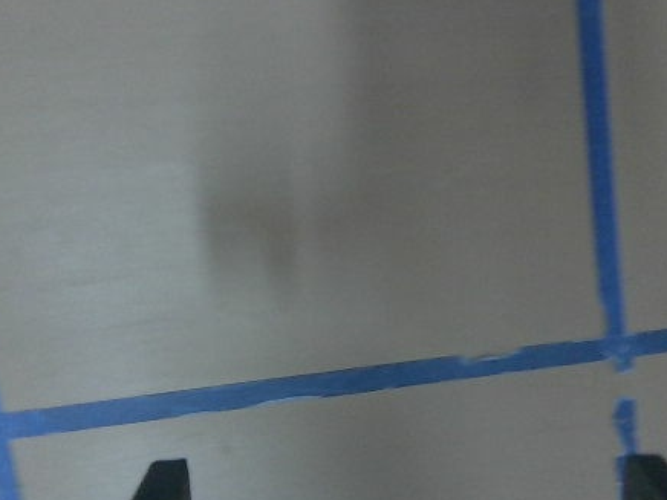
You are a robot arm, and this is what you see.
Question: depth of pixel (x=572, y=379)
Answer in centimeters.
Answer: 28.3 centimeters

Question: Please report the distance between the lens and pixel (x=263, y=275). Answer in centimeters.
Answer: 26.3 centimeters

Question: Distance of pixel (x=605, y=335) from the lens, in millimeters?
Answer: 281 millimeters

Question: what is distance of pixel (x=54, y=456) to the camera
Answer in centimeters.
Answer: 26.7 centimeters

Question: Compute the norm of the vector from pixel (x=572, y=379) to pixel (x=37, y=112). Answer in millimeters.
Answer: 224 millimeters

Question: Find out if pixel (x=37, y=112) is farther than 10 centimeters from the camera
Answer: Yes

